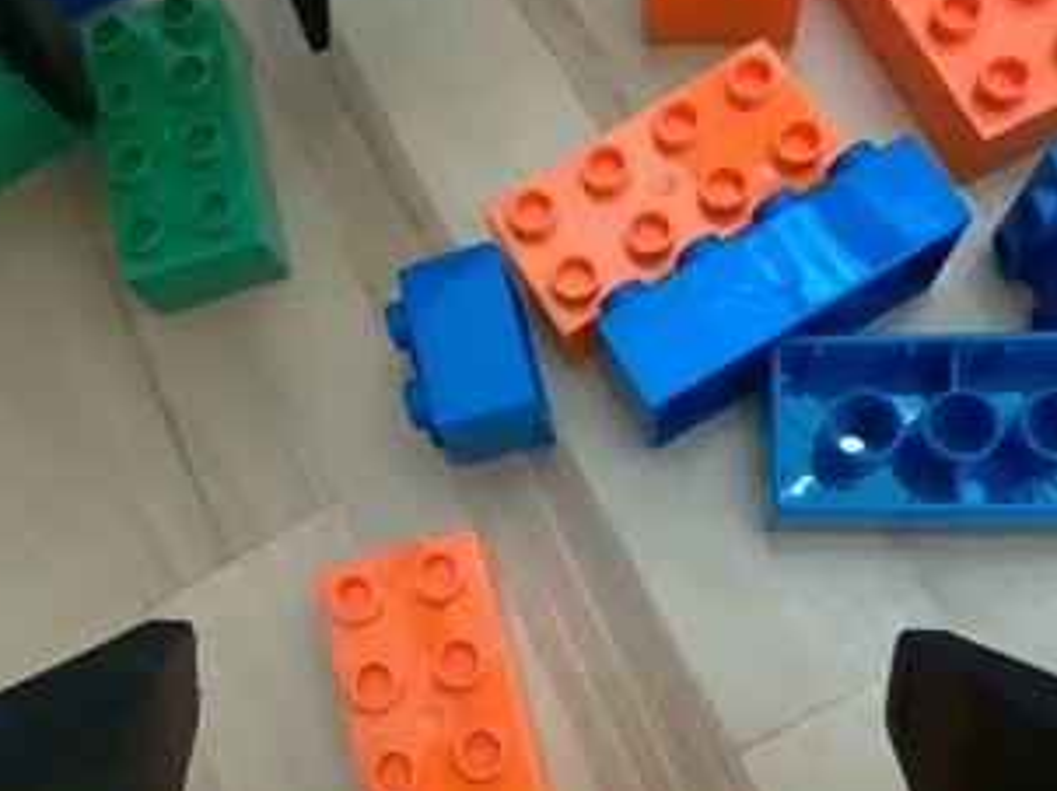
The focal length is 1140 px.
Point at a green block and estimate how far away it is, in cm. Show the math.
Pixel: (169, 57)
Opposite edges: (151, 6), (210, 297)
Apparent span = √((210 - 151)² + (297 - 6)²) = 297 px
True span ≈ 6.5 cm
Depth = focal length × true span / apparent span = 1140 × 6.5 / 297 = 24.9 cm
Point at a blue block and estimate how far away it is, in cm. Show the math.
Pixel: (946, 432)
Opposite edges: (973, 334), (973, 530)
Apparent span = 530 - 334 = 196 px
True span ≈ 3.4 cm
Depth = focal length × true span / apparent span = 1140 × 3.4 / 196 = 19.8 cm
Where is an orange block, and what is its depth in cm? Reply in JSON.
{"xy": [978, 12], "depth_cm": 20.9}
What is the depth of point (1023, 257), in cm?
20.6
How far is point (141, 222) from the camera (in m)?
0.23
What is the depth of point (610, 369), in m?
0.21
